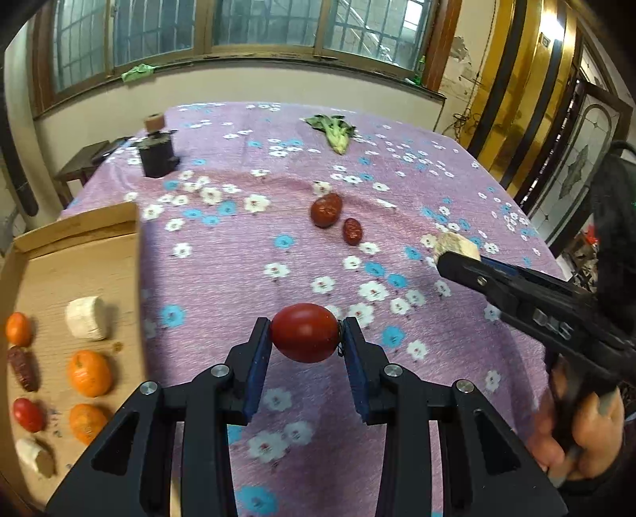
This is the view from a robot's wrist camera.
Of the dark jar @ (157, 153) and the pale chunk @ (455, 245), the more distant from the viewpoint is the dark jar.
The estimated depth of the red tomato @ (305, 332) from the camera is 10.5 cm.
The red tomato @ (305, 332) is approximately 3.3 cm in width.
